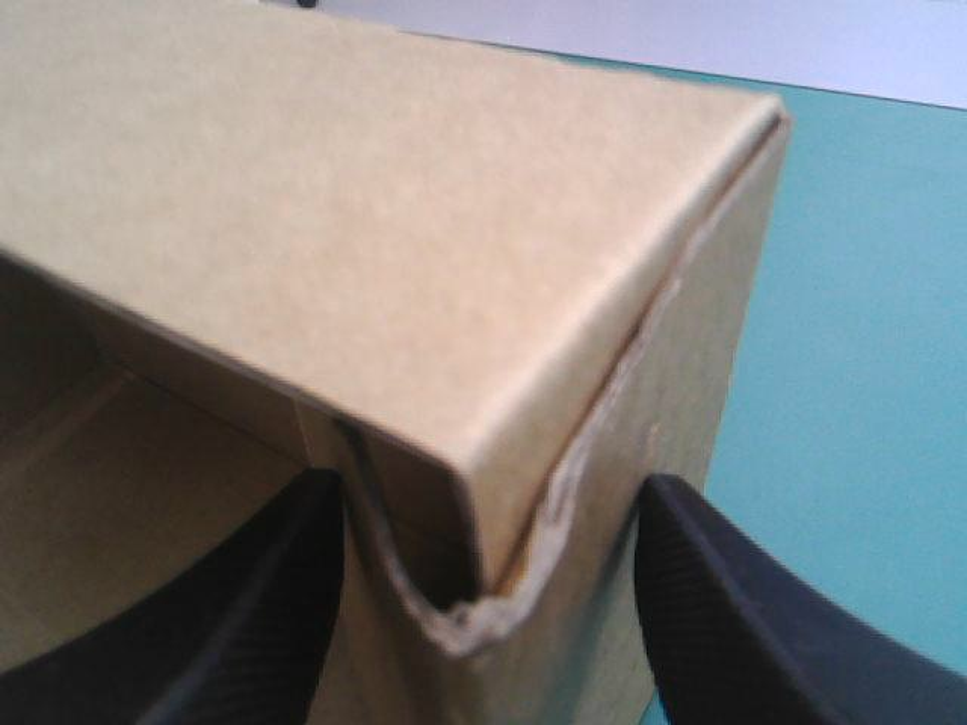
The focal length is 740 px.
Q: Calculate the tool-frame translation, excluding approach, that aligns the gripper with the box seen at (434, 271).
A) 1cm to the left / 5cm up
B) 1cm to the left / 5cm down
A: A)
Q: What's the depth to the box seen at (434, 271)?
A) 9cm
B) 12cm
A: A)
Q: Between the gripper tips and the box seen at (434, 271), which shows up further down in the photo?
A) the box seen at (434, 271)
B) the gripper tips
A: B)
